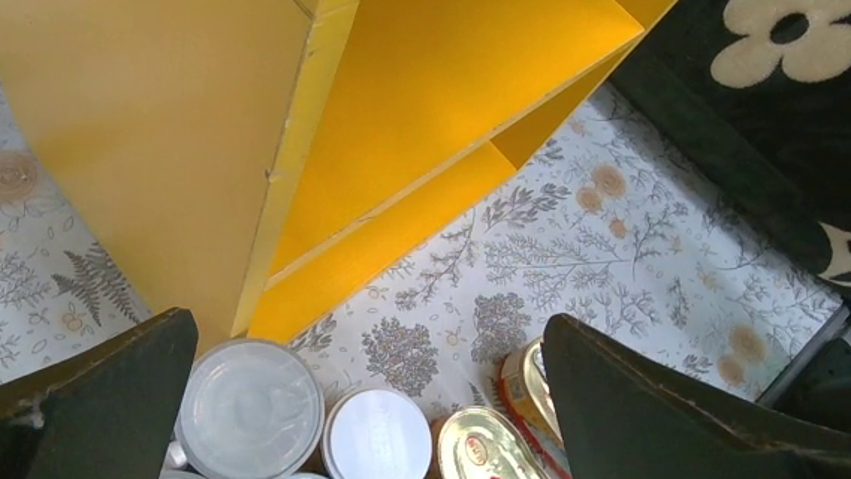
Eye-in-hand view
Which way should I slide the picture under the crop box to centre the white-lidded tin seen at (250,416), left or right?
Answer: right
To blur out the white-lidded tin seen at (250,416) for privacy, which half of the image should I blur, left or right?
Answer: left
